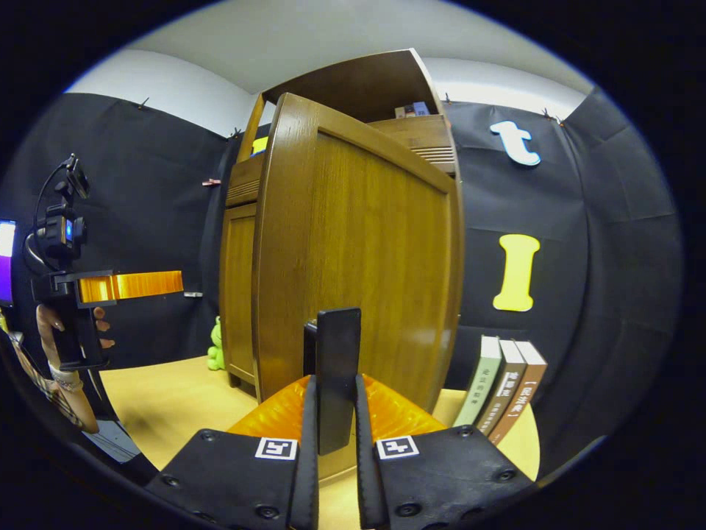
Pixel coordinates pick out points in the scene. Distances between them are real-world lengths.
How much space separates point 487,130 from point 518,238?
1.827 ft

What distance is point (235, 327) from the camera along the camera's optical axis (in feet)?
1.780

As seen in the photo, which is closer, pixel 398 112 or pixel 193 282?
pixel 398 112

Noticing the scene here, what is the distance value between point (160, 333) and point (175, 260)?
439mm

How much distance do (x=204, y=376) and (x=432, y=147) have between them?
96.4 cm

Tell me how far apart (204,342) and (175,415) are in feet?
2.661

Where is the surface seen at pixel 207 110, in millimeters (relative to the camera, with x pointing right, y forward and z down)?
(-1134, 1239, -1446)

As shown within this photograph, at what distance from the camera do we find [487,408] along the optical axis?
1.100 feet

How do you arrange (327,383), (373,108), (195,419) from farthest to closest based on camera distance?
(373,108) → (195,419) → (327,383)

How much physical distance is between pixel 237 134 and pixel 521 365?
1912mm

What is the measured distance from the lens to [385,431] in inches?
2.82

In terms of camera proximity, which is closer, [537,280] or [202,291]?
[537,280]

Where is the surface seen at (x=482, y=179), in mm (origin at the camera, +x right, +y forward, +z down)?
(514, 777, -376)

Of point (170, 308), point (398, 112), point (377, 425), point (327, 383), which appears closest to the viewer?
point (377, 425)

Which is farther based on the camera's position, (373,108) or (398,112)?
(373,108)

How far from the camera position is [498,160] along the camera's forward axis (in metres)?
0.752

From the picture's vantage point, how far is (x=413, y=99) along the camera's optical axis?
2.163 feet

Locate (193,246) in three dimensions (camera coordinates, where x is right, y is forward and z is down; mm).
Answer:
(-854, 1070, -121)

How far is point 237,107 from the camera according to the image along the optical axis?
153.7 cm

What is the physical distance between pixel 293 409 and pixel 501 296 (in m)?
0.888

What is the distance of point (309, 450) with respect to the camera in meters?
0.059

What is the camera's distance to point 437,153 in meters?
0.336

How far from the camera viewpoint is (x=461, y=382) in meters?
0.786
